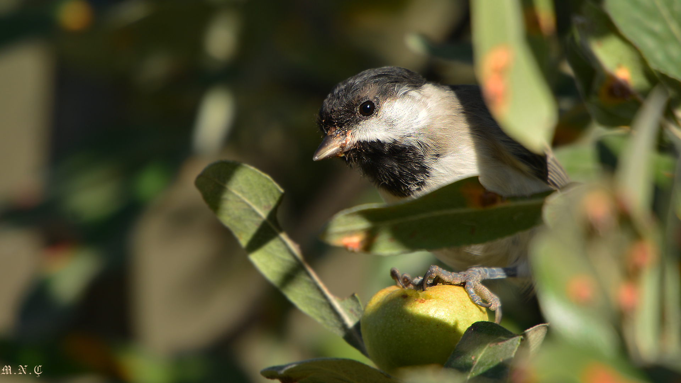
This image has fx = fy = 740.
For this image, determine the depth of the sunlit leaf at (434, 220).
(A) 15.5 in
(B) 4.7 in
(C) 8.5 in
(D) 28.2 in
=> B
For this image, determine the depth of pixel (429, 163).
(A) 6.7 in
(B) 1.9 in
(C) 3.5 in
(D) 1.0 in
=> A
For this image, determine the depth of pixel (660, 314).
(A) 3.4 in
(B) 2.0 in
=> A
